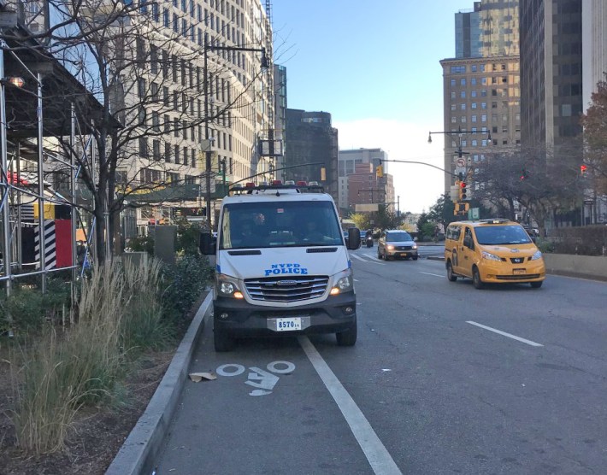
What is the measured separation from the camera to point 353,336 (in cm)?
891

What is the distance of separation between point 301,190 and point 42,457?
7260mm

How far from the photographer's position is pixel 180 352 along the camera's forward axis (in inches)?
308

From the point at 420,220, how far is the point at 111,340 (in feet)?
237

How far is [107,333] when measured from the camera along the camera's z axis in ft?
20.2

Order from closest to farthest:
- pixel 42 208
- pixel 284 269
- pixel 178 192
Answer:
pixel 284 269
pixel 42 208
pixel 178 192

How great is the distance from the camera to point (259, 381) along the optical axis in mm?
7195

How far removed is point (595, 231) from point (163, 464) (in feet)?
64.8

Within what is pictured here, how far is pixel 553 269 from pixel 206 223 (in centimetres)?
1410

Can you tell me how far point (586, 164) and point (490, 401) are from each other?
1105 inches

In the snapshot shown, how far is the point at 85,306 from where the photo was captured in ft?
22.1

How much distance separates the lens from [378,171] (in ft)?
133

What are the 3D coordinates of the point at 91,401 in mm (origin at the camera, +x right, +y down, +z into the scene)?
(-1885, 1466, 5398)

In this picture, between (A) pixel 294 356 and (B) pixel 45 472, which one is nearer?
(B) pixel 45 472

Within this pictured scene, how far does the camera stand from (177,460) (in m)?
4.74

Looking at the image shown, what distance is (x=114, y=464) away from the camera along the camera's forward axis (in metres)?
4.18

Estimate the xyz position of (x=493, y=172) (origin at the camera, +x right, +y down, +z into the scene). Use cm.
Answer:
(1279, -440, 4075)

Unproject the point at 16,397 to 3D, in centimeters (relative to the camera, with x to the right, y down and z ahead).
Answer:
(-227, 127, 480)

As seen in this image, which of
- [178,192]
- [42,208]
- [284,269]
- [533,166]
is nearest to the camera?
[284,269]

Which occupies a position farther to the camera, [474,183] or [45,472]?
[474,183]

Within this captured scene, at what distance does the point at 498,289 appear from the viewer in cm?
1697

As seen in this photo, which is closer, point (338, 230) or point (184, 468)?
point (184, 468)

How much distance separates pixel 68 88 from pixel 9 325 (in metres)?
4.13
